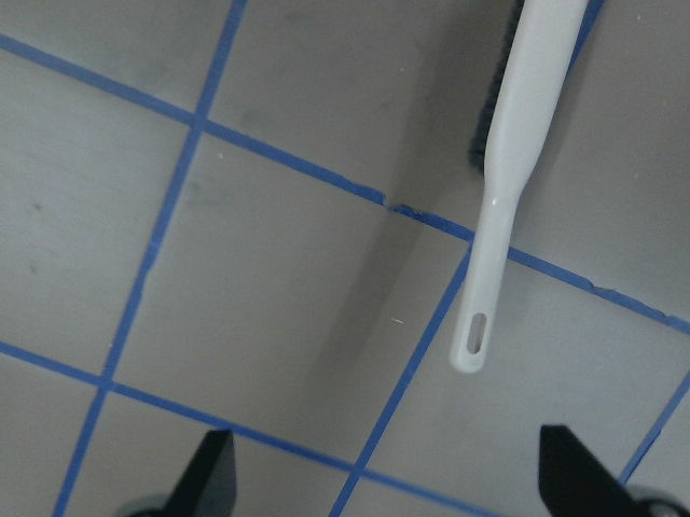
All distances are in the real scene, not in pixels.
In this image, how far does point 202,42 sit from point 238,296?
0.197 m

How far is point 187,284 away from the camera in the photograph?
40.9cm

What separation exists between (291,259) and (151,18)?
0.665 ft

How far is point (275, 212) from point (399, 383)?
0.185 metres

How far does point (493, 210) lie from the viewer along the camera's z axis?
353 millimetres

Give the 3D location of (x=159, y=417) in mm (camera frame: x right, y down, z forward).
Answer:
(-171, 144, 441)

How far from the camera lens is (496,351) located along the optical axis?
43.4 centimetres

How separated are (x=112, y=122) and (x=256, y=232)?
0.133 metres

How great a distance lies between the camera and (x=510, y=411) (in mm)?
451

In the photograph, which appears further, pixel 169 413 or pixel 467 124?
pixel 169 413

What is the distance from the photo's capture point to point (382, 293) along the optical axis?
41.7 centimetres

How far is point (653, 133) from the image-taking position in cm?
38.7

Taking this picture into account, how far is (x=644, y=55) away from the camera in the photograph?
1.218 feet

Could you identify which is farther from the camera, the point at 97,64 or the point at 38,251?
the point at 38,251

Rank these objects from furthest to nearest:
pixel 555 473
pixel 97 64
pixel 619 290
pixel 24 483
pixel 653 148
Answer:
pixel 24 483 → pixel 619 290 → pixel 653 148 → pixel 97 64 → pixel 555 473

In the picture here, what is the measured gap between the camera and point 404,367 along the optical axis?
1.430 feet

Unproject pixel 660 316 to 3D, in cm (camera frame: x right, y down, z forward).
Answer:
(26.7, 5.3, 43.0)

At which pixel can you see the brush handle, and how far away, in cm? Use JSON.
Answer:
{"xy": [490, 236], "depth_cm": 35.2}
